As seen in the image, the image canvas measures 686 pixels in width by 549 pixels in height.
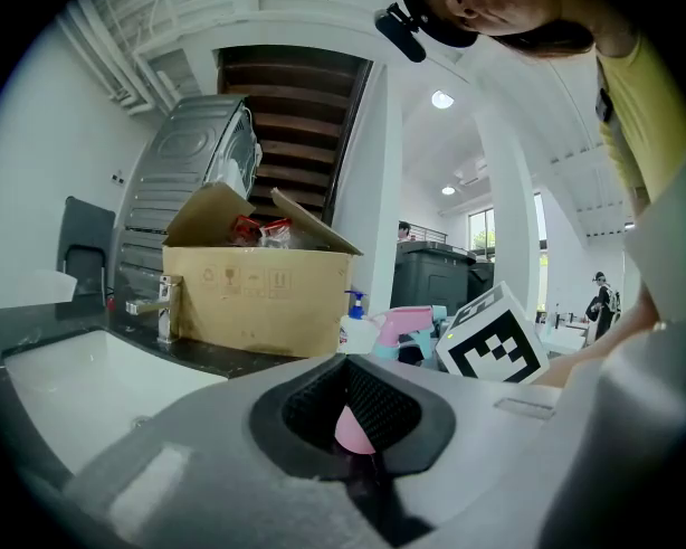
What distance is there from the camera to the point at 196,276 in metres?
0.341

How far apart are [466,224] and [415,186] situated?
297.5cm

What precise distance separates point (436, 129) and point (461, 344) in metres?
5.420

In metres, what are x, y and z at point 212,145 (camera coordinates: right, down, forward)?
(-0.615, -0.611, 0.561)

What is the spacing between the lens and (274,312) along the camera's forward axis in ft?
1.253

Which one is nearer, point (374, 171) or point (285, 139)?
point (374, 171)

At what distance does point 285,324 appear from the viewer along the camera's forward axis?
39.2 cm

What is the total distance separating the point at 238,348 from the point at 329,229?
1.254ft

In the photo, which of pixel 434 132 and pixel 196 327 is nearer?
pixel 196 327

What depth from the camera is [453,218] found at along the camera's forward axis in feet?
22.661

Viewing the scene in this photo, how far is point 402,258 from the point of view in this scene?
2.972ft

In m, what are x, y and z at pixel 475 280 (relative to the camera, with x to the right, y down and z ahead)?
(1.002, 0.043, 1.092)

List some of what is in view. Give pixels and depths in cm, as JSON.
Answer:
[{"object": "spray bottle", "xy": [412, 324], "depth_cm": 17.5}]

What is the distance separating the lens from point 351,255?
40.3 centimetres

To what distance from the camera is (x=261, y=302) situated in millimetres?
373

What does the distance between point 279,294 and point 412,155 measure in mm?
6018

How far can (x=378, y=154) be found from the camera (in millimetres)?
794

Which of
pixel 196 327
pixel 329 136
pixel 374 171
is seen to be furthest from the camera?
pixel 329 136
